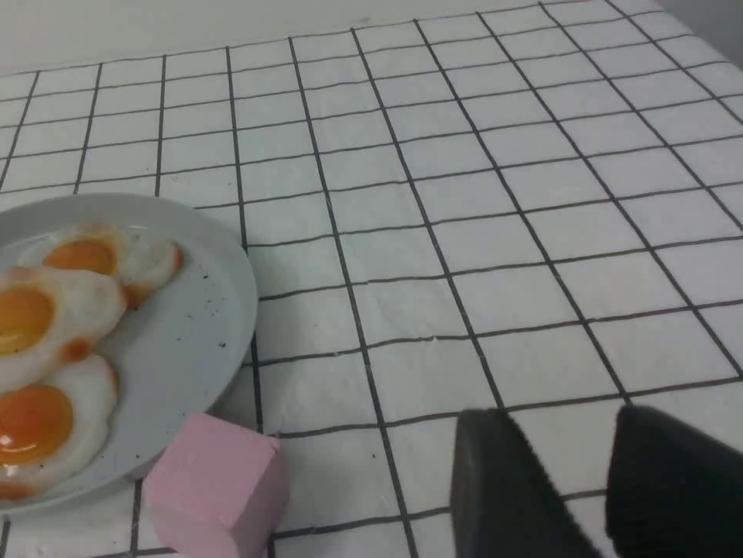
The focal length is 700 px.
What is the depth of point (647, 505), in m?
0.101
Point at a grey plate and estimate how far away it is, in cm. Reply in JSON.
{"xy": [186, 325], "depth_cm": 32.6}
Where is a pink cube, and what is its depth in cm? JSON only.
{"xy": [215, 484], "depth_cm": 22.7}
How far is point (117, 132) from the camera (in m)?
0.464
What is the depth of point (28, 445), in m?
0.276
